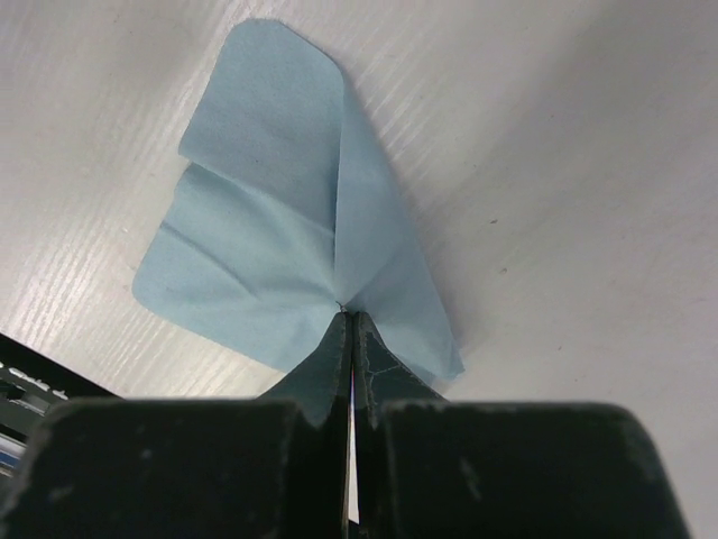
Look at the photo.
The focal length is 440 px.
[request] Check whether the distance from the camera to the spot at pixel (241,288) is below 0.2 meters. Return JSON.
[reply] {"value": true}
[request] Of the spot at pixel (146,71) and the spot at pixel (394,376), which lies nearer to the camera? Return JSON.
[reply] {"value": "spot at pixel (394,376)"}
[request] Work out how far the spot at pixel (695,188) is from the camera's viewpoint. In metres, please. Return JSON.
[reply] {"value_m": 0.148}
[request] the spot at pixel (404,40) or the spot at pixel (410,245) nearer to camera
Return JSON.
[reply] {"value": "spot at pixel (404,40)"}
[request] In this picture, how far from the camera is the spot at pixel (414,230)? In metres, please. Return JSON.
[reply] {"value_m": 0.157}
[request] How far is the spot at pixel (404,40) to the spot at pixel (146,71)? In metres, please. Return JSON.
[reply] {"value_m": 0.080}
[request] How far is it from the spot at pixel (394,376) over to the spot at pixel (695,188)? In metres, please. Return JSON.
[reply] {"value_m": 0.131}
